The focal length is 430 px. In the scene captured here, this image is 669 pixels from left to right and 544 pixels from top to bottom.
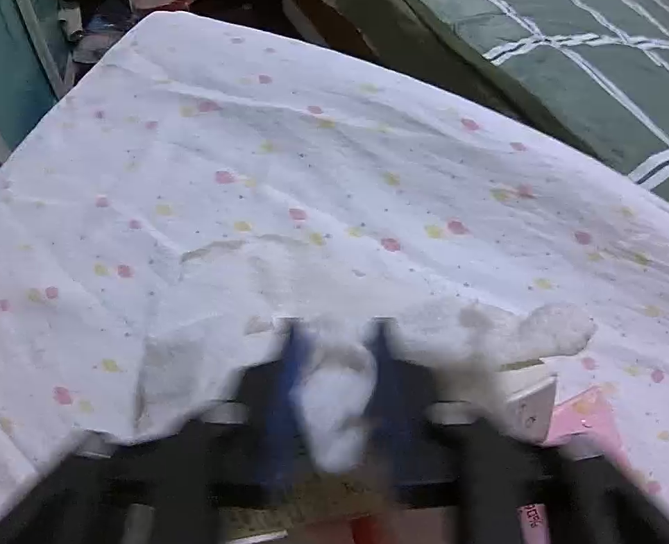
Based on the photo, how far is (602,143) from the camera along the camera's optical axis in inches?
20.38

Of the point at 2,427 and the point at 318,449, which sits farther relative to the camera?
the point at 2,427

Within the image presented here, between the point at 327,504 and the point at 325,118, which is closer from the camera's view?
the point at 327,504

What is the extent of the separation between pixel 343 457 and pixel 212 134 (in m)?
0.211

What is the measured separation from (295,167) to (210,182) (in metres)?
0.049

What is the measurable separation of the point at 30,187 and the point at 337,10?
109.5 centimetres

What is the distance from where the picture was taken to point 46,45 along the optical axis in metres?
1.134

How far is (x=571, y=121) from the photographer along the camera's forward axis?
0.552 meters

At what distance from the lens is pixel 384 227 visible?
220 mm

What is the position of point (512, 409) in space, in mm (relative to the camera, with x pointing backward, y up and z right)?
(-111, -41, 51)

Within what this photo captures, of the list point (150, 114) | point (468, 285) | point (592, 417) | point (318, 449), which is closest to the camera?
point (318, 449)

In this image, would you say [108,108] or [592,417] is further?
[108,108]

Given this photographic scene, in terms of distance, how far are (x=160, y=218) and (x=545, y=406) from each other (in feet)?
0.665

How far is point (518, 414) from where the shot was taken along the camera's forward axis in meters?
0.113

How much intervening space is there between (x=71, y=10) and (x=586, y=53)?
1857 mm

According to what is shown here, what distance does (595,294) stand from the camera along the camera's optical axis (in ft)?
0.664

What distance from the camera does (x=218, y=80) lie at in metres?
0.259

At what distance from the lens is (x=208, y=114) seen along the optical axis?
0.250 meters

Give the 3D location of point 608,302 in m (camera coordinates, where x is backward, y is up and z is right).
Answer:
(-0.200, -0.020, 0.150)

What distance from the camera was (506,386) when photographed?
10.8cm

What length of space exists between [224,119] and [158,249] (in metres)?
0.095

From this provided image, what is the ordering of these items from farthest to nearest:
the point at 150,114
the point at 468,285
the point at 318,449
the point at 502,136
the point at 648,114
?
the point at 648,114 > the point at 150,114 > the point at 502,136 > the point at 468,285 > the point at 318,449

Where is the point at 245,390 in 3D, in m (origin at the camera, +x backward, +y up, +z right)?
(-0.087, -0.025, -0.019)
